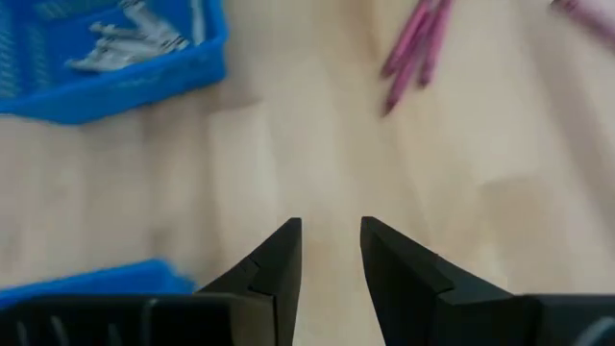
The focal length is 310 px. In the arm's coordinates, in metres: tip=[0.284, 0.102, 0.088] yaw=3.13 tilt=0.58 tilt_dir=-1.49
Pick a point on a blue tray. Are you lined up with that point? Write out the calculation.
Blue tray: at (146, 278)
Spot straight below the gripper: (331, 235)
Gap right in the image ~ -0.092 m
Gap up in the image ~ -0.022 m
Image right, in the arm's axes = (cos(yaw), sin(yaw)) = (cos(3.13), sin(3.13)) = (-1.000, 0.012)
Image up, in the arm's axes = (-sin(yaw), cos(yaw)) = (-0.012, -1.000)
Move = gap right * image right + gap up * image up = -0.092 * (-1.000, 0.012) + (-0.022) * (-0.012, -1.000) = (0.092, 0.021) m
Goal = tip + move = (0.284, 0.102) + (0.092, 0.021) = (0.376, 0.123) m
Distance to move = sqrt(0.092**2 + 0.021**2) = 0.094 m
Lined up (within 0.02 m)? 0.094 >= 0.02, so no
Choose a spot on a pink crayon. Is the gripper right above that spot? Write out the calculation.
Pink crayon: at (588, 15)
Spot straight below the gripper: (331, 235)
Gap right in the image ~ 0.198 m
Gap up in the image ~ 0.163 m
Image right, in the arm's axes = (cos(yaw), sin(yaw)) = (cos(3.13), sin(3.13)) = (-1.000, 0.012)
Image up, in the arm's axes = (-sin(yaw), cos(yaw)) = (-0.012, -1.000)
Move = gap right * image right + gap up * image up = 0.198 * (-1.000, 0.012) + 0.163 * (-0.012, -1.000) = (-0.200, -0.161) m
Goal = tip + move = (0.284, 0.102) + (-0.200, -0.161) = (0.084, -0.059) m
Distance to move = sqrt((-0.200)**2 + (-0.161)**2) = 0.257 m
Lined up (within 0.02 m)? 0.257 >= 0.02, so no
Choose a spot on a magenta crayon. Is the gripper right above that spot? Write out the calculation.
Magenta crayon: at (396, 57)
Spot straight below the gripper: (331, 235)
Gap right in the image ~ 0.050 m
Gap up in the image ~ 0.129 m
Image right, in the arm's axes = (cos(yaw), sin(yaw)) = (cos(3.13), sin(3.13)) = (-1.000, 0.012)
Image up, in the arm's axes = (-sin(yaw), cos(yaw)) = (-0.012, -1.000)
Move = gap right * image right + gap up * image up = 0.050 * (-1.000, 0.012) + 0.129 * (-0.012, -1.000) = (-0.052, -0.128) m
Goal = tip + move = (0.284, 0.102) + (-0.052, -0.128) = (0.232, -0.026) m
Distance to move = sqrt((-0.052)**2 + (-0.128)**2) = 0.138 m
Lined up (within 0.02 m)? 0.138 >= 0.02, so no
